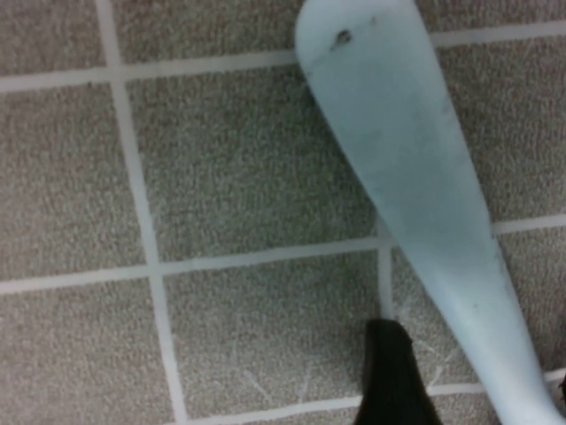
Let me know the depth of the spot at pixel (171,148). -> About 10.4 cm
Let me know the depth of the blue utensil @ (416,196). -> About 10.7 cm
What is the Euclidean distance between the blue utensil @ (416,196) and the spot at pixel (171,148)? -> About 4.9 cm
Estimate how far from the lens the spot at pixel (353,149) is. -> About 10.4 cm
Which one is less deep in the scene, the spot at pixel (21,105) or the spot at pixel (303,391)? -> The spot at pixel (21,105)
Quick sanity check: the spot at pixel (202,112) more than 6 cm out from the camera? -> Yep
